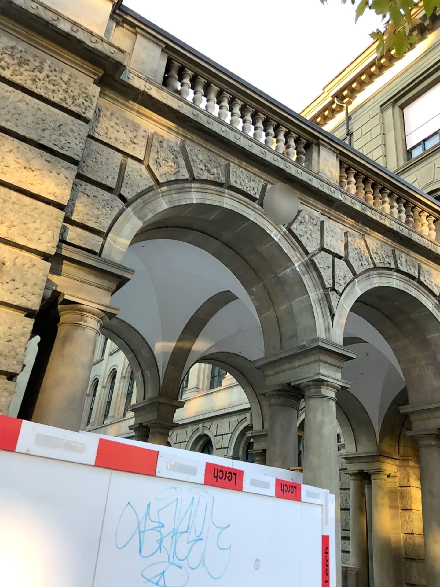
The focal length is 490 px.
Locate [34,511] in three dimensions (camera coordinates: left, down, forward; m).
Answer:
(0.89, 1.08, 2.34)

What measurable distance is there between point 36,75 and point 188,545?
13.7 feet

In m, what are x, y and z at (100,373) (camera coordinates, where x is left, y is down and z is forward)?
(1.04, 0.76, 4.29)

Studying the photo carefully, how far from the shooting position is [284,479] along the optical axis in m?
4.27

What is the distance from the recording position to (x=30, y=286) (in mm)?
3896

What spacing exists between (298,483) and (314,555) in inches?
29.3

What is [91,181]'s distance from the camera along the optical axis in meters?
4.68

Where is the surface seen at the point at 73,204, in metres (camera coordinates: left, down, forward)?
(1.32, -0.76, 4.43)

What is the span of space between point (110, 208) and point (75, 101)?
108 centimetres

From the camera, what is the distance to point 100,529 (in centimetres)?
263

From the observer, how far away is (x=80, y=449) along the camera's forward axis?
259cm

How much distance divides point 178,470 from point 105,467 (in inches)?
25.0

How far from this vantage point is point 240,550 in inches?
143

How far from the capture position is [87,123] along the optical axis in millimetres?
4762

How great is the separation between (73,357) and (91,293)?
59 cm

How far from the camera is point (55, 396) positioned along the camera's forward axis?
3.99 metres

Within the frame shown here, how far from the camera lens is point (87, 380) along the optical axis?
419cm
